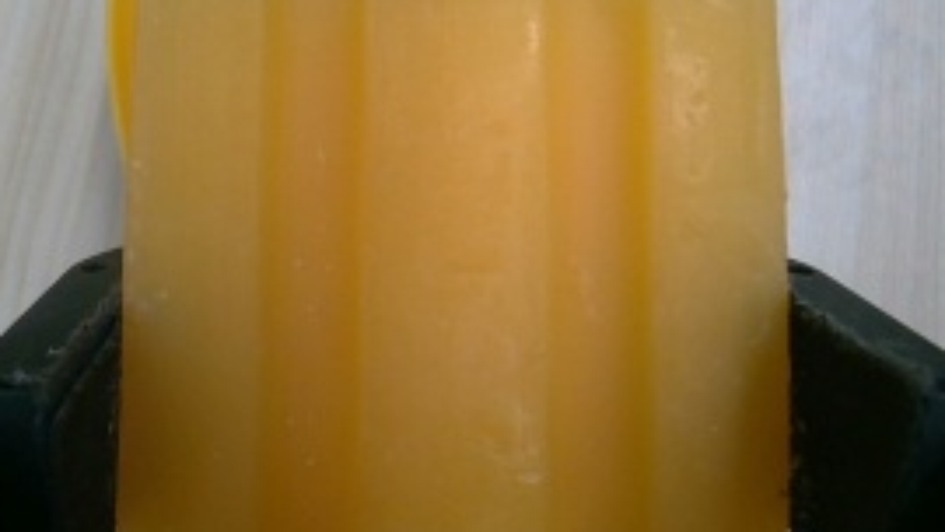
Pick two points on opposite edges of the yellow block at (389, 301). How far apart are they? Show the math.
Actual span ~ 6.5 cm
Edges: (127, 301), (785, 301)
Apparent span = 785 - 127 = 658 px
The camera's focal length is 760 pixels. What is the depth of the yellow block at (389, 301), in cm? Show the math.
Depth = focal length * actual span / apparent span = 760 * 6.5 / 658 = 7.5 cm
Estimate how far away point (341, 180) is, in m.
0.07
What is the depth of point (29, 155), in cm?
20.2
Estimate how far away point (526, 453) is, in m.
0.07
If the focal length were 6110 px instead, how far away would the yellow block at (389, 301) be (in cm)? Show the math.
Depth = focal length * actual span / apparent span = 6110 * 6.5 / 658 = 60.4 cm
